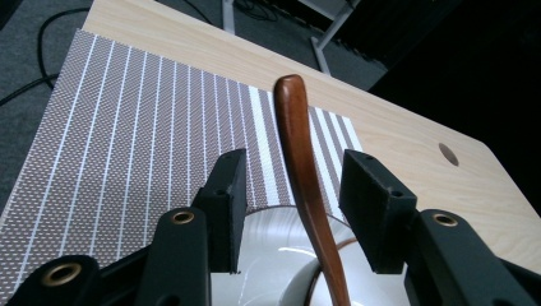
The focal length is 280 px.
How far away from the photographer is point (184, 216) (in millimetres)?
67

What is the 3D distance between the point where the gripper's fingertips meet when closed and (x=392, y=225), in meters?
0.047

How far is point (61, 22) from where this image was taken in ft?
3.600

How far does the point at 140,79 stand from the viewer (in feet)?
0.737

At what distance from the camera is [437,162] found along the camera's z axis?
442 millimetres

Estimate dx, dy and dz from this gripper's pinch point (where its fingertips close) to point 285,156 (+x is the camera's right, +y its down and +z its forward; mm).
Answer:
(-4, -6, -14)

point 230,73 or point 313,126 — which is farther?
point 313,126

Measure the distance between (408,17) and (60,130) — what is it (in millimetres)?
2755

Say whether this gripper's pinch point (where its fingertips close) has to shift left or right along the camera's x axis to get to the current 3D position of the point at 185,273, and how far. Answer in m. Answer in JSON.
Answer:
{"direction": "left", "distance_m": 0.025}

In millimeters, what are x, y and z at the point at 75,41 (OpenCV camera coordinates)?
(-151, -87, 213)

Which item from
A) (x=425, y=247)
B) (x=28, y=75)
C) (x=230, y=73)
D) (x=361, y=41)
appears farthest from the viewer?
(x=361, y=41)

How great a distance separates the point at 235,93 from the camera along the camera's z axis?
27.6 centimetres

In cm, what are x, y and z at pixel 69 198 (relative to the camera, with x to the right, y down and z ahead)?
(-11.2, 2.5, 15.3)

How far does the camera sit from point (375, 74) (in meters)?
2.490

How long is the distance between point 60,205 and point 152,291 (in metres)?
0.139

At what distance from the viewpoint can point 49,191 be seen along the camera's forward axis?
0.149 meters

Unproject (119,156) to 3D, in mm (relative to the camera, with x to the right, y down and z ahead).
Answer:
(-99, 2, 180)

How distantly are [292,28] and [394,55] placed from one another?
1148 mm

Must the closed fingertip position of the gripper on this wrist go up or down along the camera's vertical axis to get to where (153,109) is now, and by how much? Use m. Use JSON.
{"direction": "up", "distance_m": 0.042}

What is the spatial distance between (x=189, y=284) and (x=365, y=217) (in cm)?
5.8

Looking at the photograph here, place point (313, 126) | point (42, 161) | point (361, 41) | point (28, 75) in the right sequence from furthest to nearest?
1. point (361, 41)
2. point (28, 75)
3. point (313, 126)
4. point (42, 161)

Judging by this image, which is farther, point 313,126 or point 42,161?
point 313,126

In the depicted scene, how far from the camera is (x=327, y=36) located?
2.009 metres

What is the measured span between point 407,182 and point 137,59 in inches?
13.22

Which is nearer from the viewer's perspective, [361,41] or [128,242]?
[128,242]

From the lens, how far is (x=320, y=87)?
0.377m

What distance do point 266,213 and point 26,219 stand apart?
127mm
